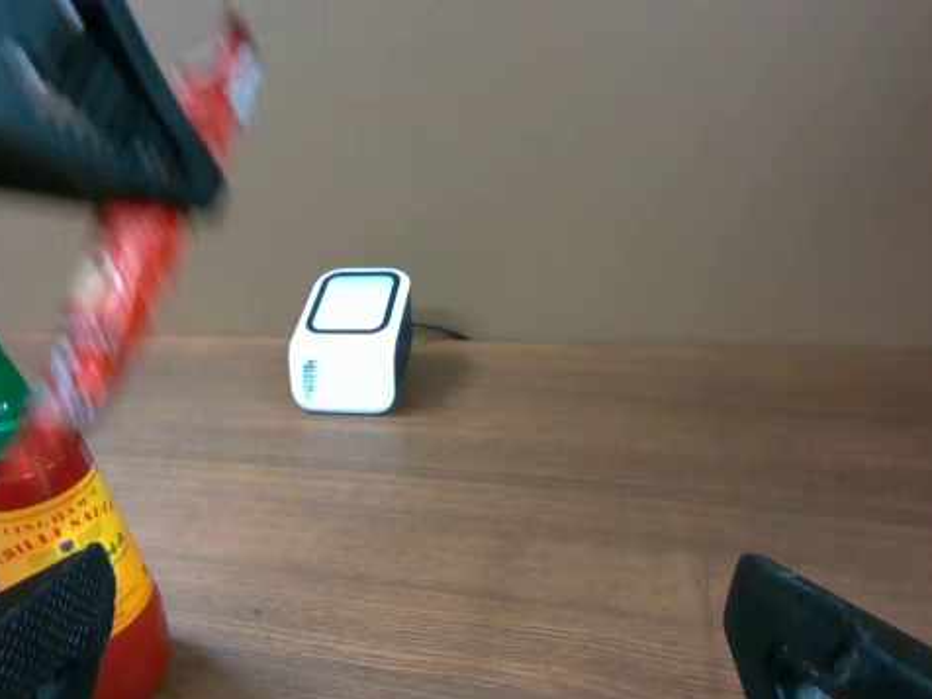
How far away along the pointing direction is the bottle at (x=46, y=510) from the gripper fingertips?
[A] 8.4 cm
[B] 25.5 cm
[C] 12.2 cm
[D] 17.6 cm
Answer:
C
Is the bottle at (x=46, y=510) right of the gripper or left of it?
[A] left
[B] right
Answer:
A
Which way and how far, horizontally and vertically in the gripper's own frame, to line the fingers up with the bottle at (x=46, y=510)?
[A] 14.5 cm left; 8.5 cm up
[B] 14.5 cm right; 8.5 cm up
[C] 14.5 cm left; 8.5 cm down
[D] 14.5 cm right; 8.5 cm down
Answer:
C
